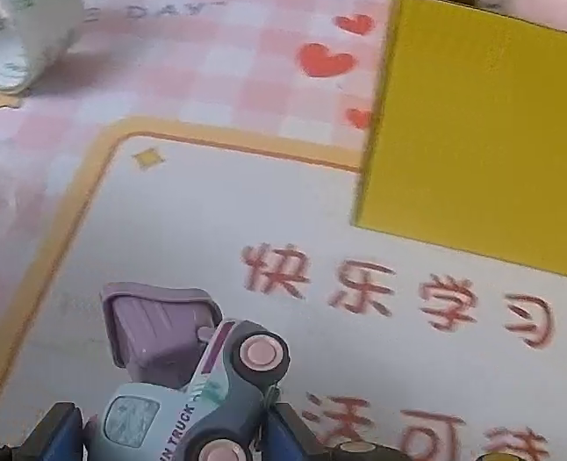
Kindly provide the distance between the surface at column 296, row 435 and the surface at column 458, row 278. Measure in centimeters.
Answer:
18.6
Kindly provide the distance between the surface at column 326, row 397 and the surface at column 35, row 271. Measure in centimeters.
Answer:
13.4
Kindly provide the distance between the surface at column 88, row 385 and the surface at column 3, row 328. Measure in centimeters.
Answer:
4.6
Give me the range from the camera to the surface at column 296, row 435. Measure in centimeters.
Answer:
11.3
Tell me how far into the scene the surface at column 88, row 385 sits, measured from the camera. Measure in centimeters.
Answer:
23.8
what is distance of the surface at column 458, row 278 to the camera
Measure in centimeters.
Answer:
28.2
